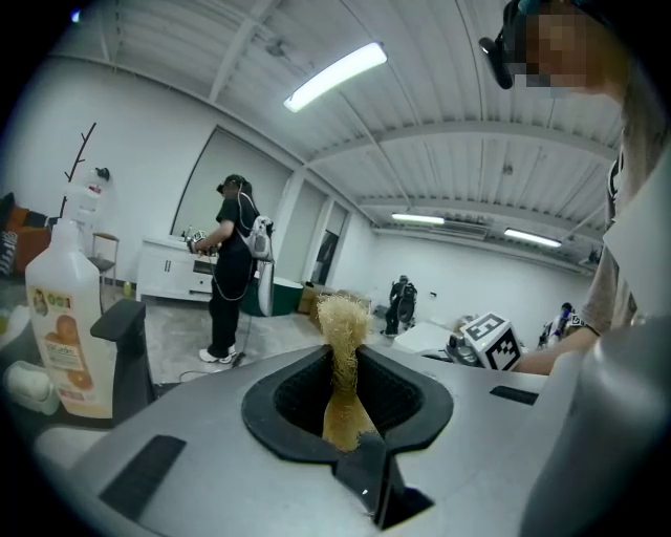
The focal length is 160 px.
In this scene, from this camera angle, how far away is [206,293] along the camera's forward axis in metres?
1.623

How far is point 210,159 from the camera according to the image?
5.429 ft

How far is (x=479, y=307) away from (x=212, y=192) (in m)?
5.760

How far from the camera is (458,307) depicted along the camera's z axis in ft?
11.125

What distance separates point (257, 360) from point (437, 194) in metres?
3.694

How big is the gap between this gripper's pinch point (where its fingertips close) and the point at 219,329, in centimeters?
135.0

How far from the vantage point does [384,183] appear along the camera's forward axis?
9.389 ft

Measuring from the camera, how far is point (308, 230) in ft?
11.046

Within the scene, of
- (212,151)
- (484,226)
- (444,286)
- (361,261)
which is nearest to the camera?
(212,151)

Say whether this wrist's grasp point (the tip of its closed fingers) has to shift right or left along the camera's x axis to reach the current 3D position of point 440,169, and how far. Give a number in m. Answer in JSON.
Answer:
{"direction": "right", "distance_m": 1.507}

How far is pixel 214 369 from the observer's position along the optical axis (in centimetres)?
91.5

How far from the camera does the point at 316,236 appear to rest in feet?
11.374

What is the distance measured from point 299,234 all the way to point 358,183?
1.653 meters

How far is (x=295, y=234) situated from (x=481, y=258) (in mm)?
4470

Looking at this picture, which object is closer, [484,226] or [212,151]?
[212,151]

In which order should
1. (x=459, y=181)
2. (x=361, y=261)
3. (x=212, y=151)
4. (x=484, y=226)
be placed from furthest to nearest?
1. (x=361, y=261)
2. (x=484, y=226)
3. (x=459, y=181)
4. (x=212, y=151)

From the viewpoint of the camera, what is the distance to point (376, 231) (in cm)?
473.7

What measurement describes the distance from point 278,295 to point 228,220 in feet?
5.097

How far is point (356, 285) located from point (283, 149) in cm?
391.7

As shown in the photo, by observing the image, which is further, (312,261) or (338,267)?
(338,267)

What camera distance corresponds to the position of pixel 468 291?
3321 mm

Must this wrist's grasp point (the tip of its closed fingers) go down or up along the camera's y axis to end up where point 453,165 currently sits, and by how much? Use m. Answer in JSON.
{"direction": "up", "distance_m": 1.518}

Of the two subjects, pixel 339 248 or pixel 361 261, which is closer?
pixel 339 248

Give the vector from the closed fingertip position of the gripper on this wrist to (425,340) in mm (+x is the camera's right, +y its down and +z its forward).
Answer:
(877, 716, 1369)

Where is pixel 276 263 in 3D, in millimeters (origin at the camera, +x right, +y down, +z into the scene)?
(-1243, -70, 2934)

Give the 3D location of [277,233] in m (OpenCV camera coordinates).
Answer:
(-1.134, -0.608, 2.695)

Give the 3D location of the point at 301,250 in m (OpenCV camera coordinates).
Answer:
(-0.843, -0.369, 3.329)
